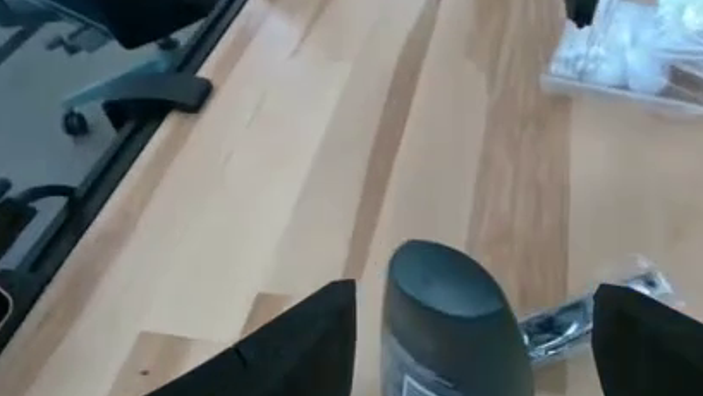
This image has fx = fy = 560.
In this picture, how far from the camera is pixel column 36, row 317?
Its depth is about 0.261m.
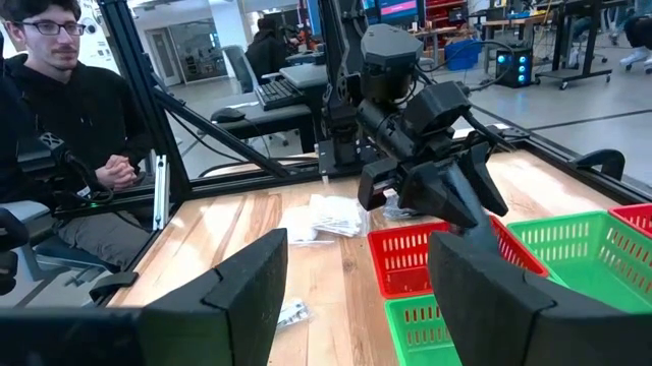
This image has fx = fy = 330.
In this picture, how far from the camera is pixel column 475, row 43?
Its depth is about 5.046m.
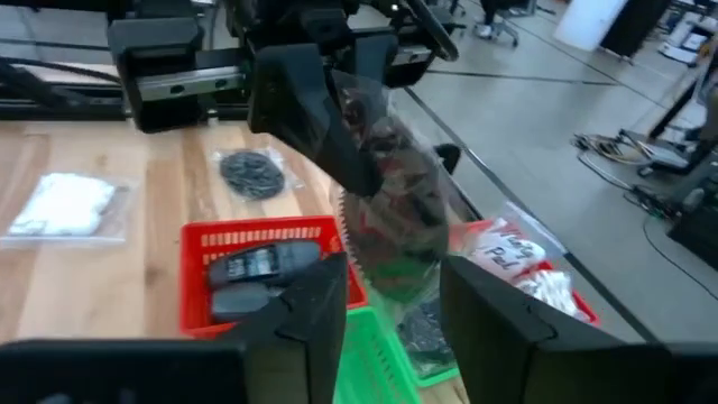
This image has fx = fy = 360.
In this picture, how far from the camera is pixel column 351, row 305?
Its depth is about 0.312m.
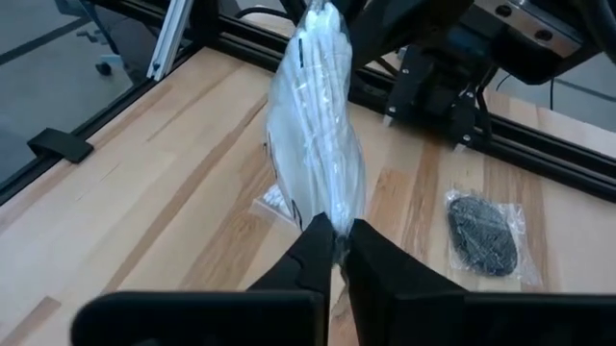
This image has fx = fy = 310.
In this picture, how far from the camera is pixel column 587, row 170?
Its depth is about 0.433m.
